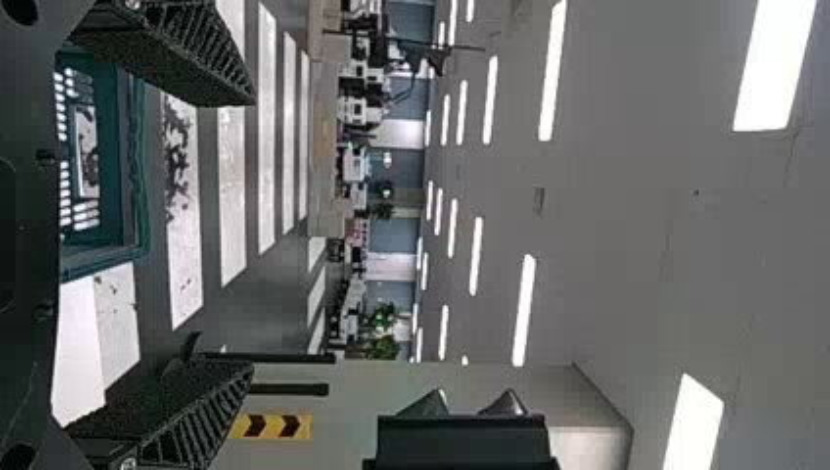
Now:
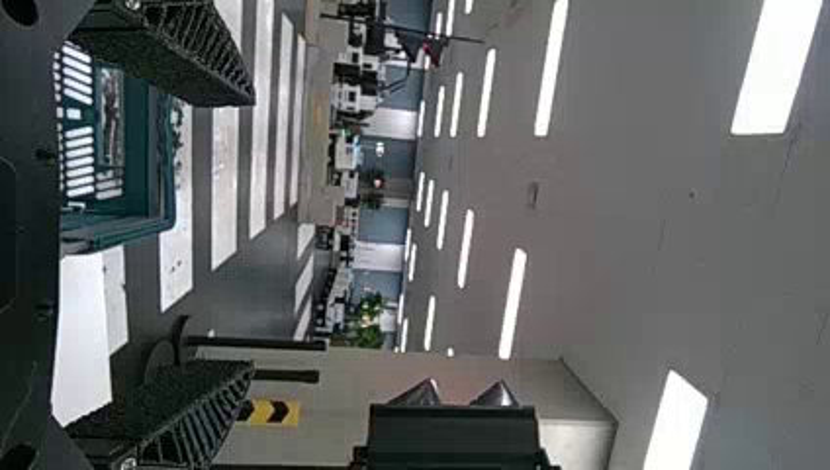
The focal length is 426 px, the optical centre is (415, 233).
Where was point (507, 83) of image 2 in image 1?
[510, 89]
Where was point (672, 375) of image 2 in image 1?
[686, 378]
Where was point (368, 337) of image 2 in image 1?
[382, 348]
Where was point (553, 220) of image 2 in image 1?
[560, 224]
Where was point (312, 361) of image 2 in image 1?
[321, 374]
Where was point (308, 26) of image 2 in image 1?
[311, 42]
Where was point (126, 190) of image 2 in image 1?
[102, 220]
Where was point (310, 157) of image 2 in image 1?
[318, 171]
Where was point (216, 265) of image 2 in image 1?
[226, 282]
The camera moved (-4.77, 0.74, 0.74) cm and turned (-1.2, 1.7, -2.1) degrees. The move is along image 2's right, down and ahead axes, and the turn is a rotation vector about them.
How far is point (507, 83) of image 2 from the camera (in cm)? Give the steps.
In image 1: (510, 89)
Lens distortion: small
With the camera's turn undone = (510, 89) rotated by (1.2, -1.7, 2.1) degrees = (503, 83)
Shift in x = 503 − 507 = -4 px, too small to triangulate
Depth by eye ≈ 536.7 cm
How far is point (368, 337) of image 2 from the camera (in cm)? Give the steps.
In image 1: (382, 348)
Lens distortion: small
With the camera's turn undone = (382, 348) rotated by (1.2, -1.7, 2.1) degrees = (365, 337)
Shift in x = 365 − 368 = -3 px, too small to triangulate
Depth by eye ≈ 1061.5 cm
